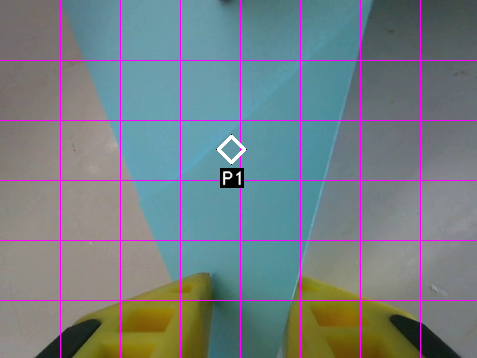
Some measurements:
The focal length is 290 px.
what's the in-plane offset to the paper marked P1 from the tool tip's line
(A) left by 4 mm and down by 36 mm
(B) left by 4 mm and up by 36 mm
(B)
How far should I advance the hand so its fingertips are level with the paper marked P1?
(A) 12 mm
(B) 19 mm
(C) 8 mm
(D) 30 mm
(D)
